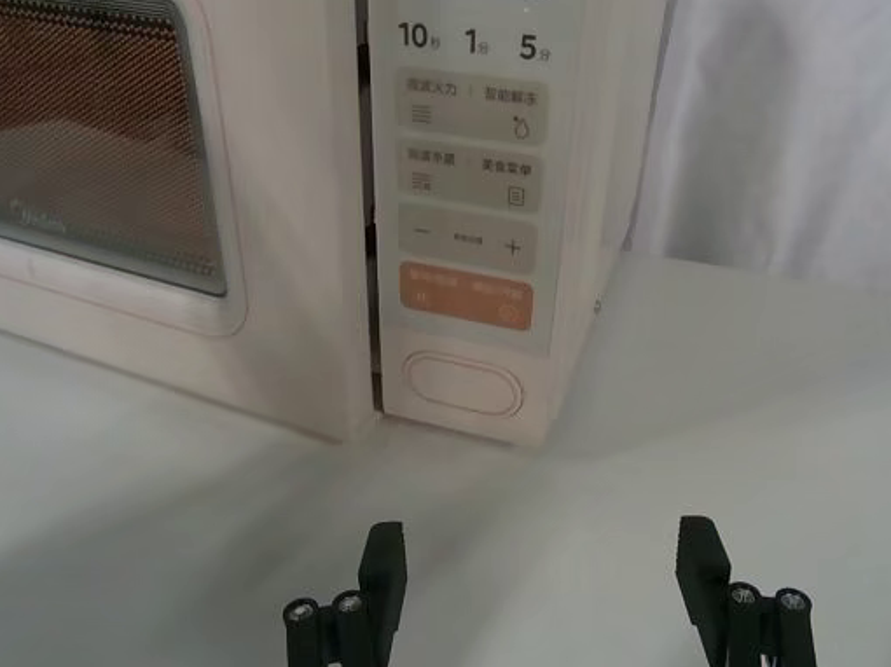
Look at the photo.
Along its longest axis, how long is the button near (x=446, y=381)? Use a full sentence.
The overall length of the button near (x=446, y=381) works out to 5.7 centimetres.

